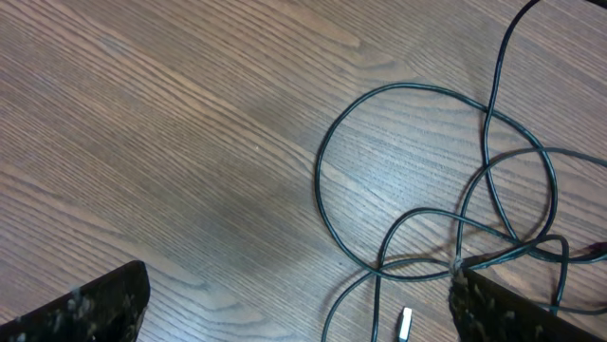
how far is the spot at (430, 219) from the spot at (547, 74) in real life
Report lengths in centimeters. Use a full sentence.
The estimated distance from the spot at (430, 219) to the spot at (547, 74) is 19.1 cm.
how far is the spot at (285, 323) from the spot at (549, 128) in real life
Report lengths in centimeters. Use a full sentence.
The estimated distance from the spot at (285, 323) to the spot at (549, 128) is 32.9 cm.
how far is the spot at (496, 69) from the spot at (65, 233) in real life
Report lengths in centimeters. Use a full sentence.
The estimated distance from the spot at (496, 69) to the spot at (65, 233) is 45.9 cm.
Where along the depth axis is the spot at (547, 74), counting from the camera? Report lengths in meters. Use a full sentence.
The distance from the camera to the spot at (547, 74) is 0.310 m.
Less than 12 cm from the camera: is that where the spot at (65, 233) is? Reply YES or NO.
NO
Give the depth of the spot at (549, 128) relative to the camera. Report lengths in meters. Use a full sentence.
The camera sees the spot at (549, 128) at a depth of 0.309 m.
